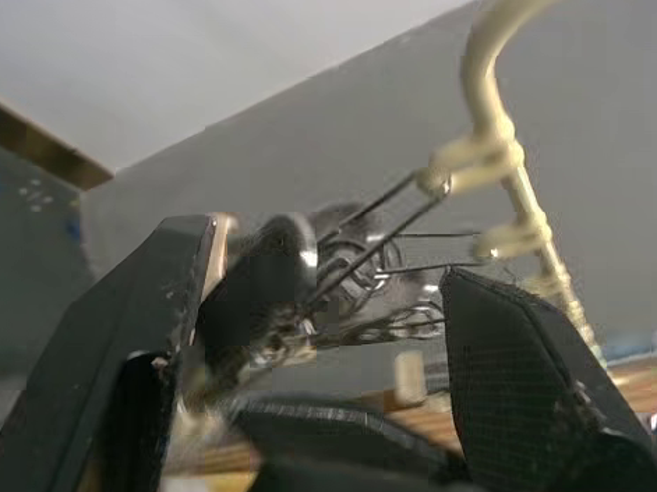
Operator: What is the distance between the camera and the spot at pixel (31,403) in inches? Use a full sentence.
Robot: The estimated depth of the spot at pixel (31,403) from the camera is 2.4 inches.
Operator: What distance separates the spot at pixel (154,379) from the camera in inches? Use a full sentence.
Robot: Seen from the camera, the spot at pixel (154,379) lies at a depth of 2.5 inches.
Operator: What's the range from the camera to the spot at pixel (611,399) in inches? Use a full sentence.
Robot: Seen from the camera, the spot at pixel (611,399) lies at a depth of 2.8 inches.
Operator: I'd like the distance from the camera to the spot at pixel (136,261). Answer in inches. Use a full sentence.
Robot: The spot at pixel (136,261) appears at a camera distance of 3.0 inches.
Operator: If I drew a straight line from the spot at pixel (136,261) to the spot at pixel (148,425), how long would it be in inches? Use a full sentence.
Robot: A string stretched from the spot at pixel (136,261) to the spot at pixel (148,425) would measure 0.9 inches.
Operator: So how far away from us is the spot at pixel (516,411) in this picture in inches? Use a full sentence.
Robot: Seen from the camera, the spot at pixel (516,411) lies at a depth of 3.1 inches.
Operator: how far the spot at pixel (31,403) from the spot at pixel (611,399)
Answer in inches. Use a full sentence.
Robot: The direct distance between the spot at pixel (31,403) and the spot at pixel (611,399) works out to 2.7 inches.
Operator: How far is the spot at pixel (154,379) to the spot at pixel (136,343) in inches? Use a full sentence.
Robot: The 3D distance between the spot at pixel (154,379) and the spot at pixel (136,343) comes to 0.2 inches.
